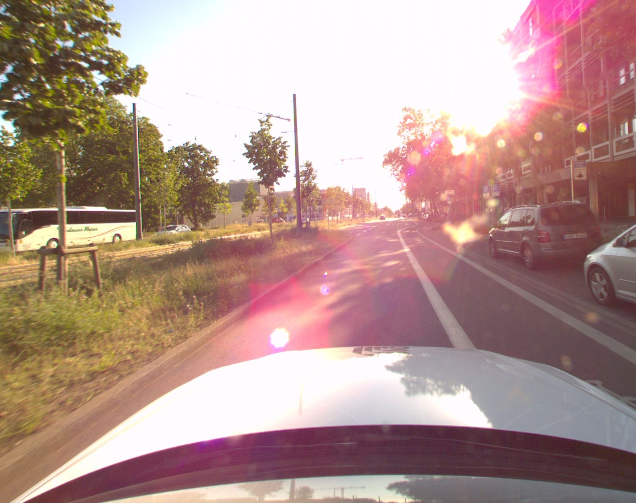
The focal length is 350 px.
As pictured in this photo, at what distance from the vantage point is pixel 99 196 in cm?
4995

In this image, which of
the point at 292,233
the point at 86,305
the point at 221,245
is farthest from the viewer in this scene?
the point at 292,233

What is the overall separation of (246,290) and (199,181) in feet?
198

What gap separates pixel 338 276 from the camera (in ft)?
29.8

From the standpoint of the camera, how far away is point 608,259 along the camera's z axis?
15.5 ft

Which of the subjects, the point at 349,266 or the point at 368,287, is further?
the point at 349,266

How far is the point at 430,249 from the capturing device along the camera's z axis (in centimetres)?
1493

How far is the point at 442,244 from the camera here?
674 inches

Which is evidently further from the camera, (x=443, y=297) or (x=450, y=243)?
(x=450, y=243)

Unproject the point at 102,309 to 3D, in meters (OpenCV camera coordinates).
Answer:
(-2.59, 0.68, 4.89)

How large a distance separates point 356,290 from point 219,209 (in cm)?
6814

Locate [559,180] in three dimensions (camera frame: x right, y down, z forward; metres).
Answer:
(14.64, -4.17, 18.62)

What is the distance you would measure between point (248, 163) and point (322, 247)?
16.2ft

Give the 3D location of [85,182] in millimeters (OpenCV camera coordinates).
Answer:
(-30604, -9363, 51889)

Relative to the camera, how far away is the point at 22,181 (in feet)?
60.0

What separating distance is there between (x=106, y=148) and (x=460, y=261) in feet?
170

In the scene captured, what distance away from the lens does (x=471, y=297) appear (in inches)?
246

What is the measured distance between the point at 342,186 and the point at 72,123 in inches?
1862

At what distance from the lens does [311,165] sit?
1053 inches

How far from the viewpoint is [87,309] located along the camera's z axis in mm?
5120

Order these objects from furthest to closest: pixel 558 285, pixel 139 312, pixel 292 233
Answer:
1. pixel 292 233
2. pixel 558 285
3. pixel 139 312

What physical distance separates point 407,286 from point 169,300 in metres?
4.50

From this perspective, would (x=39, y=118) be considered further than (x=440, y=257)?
No
